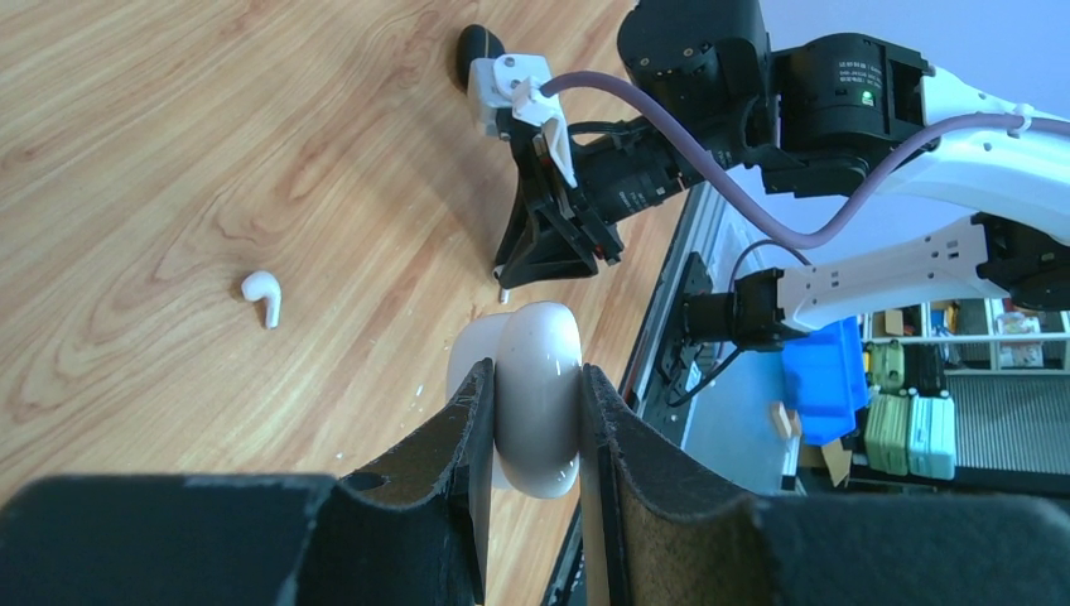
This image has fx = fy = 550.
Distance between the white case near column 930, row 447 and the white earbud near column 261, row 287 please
4.33 m.

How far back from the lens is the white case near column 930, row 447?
3.55 m.

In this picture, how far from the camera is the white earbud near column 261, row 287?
0.29 m.

